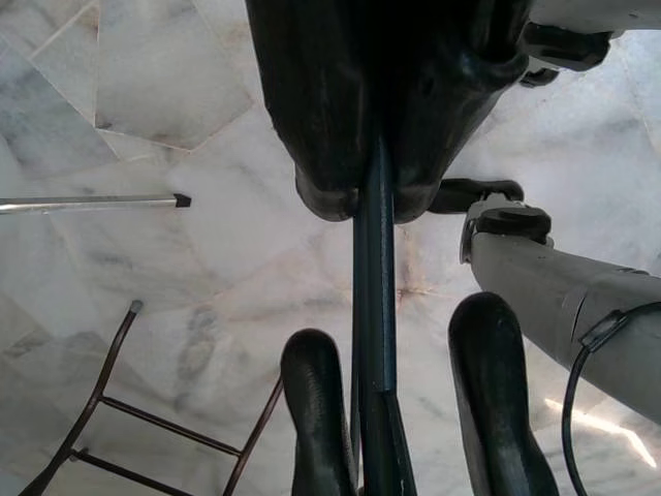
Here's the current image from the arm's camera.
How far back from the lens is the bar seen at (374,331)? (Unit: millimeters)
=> The bar seen at (374,331) is at a depth of 85 mm.
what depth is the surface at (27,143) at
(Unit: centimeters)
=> From the lens, the surface at (27,143) is about 84.3 cm away.
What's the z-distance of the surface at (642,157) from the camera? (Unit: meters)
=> The surface at (642,157) lies at roughly 0.741 m from the camera.
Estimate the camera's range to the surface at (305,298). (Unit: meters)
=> Relative to the camera, the surface at (305,298) sits at a depth of 0.921 m.
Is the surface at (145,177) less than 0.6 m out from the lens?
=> No
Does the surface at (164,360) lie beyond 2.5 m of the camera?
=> No
